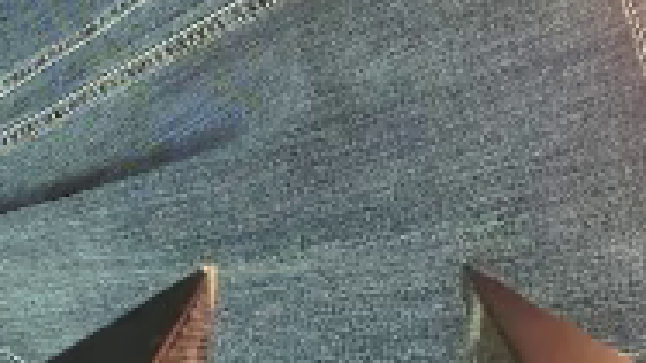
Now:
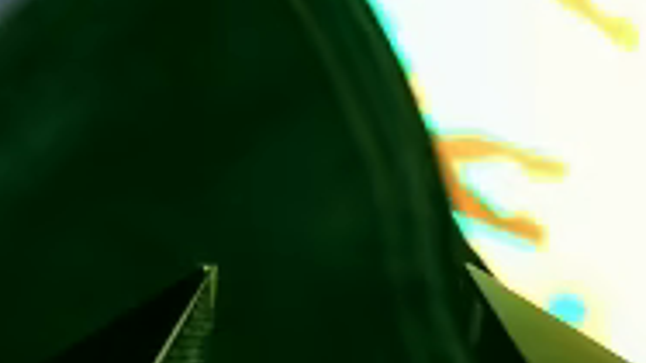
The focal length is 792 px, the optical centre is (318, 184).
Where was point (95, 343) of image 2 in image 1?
on the gripper
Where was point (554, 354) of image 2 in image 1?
on the gripper
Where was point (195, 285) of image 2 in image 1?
on the gripper
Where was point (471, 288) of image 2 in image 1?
on the gripper
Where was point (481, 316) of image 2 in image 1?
on the gripper
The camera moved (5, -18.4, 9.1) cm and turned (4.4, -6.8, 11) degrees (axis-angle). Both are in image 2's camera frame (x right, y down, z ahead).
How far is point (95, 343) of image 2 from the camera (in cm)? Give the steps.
Same point in image 1: it moves with the camera, so can't triangulate
Estimated depth ~ 12.5 cm
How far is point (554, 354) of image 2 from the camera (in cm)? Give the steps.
Same point in image 1: it moves with the camera, so can't triangulate
Estimated depth ~ 12.3 cm
